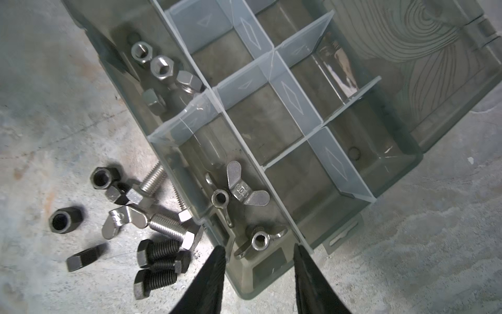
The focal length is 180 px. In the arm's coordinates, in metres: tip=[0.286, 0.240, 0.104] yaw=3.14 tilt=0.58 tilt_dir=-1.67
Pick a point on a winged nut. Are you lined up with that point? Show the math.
Winged nut: pixel (259, 241)
Where the gripper would land: (249, 215)
Error right in the image ≈ 0.010 m
Error up in the image ≈ -0.021 m
Image right, in the arm's axes = (cos(yaw), sin(yaw)) = (cos(3.14), sin(3.14)) = (-1.000, 0.002)
Image up, in the arm's axes = (-sin(yaw), cos(yaw)) = (-0.002, -1.000)
Move = error right × image right + error up × image up = 0.010 × (-1.000, 0.002) + (-0.021) × (-0.002, -1.000) = (-0.010, 0.021) m
New position = tip + move = (0.286, 0.240) + (-0.010, 0.021) = (0.276, 0.261) m
Length of the move = √((-0.010)² + 0.021²) = 0.023 m
Lined up (within 0.02 m)? 0.023 ≥ 0.02, so no
